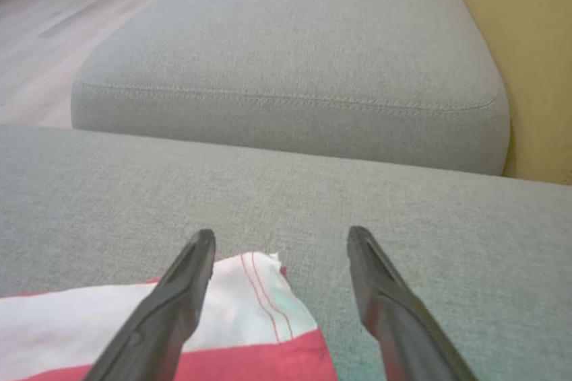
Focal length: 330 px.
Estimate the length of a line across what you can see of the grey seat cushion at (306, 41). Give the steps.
Actual size ≈ 49.4 cm
Edge pixels: (128, 22), (495, 62)
Size in pixels = sqrt((495 - 128)^2 + (62 - 22)^2) = 369 px
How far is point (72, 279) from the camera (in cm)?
16.2
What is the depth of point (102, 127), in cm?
41.7
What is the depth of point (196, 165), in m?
0.233
